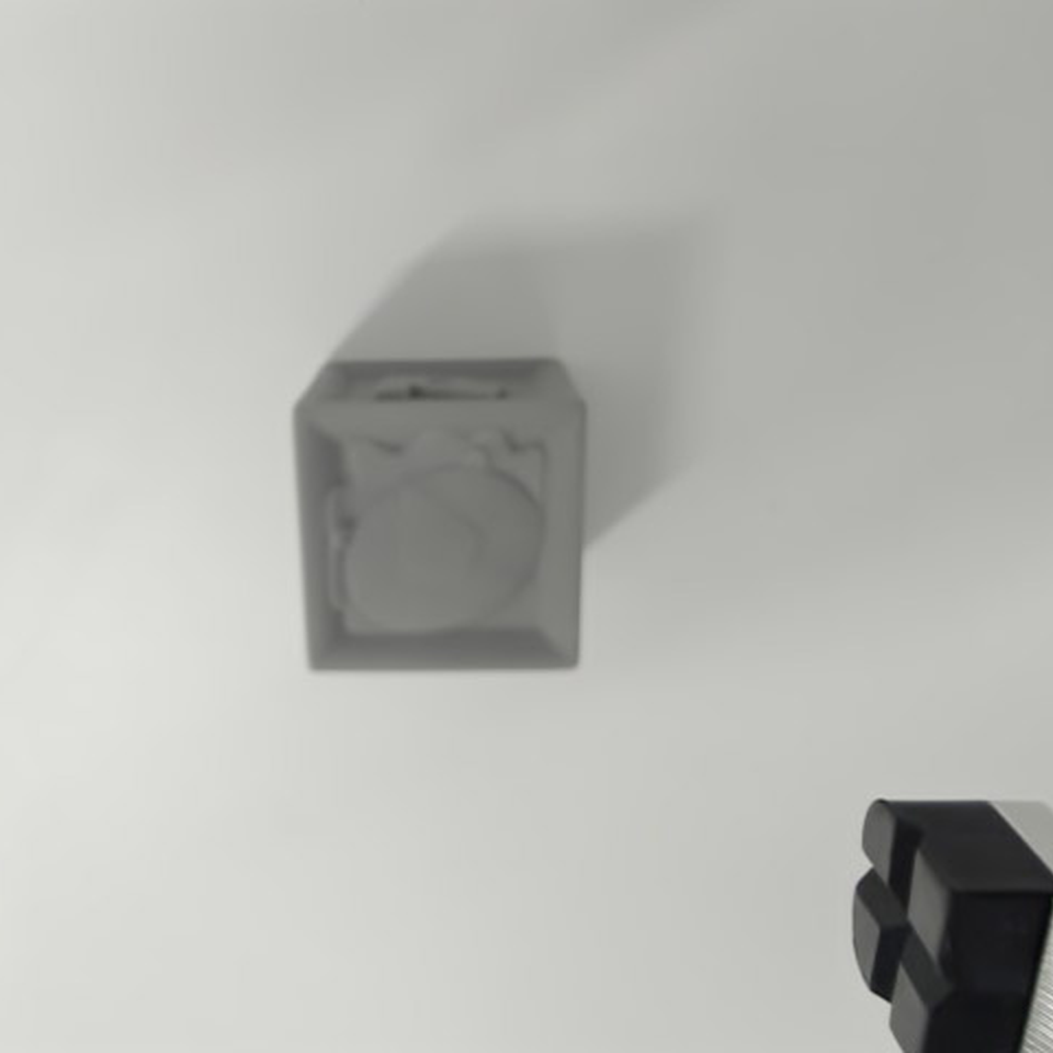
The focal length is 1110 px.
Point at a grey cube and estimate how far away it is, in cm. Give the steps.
Position in the image: (442, 525)
Endpoints: (301, 514), (582, 514)
Size in pixels = 582 - 301 = 281 px
Real size ≈ 5.3 cm
Depth = focal length * real size / size in pixels = 1110 * 5.3 / 281 = 20.9 cm
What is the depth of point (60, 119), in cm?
24.1
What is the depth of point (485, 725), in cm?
27.9
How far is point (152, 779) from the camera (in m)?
0.28
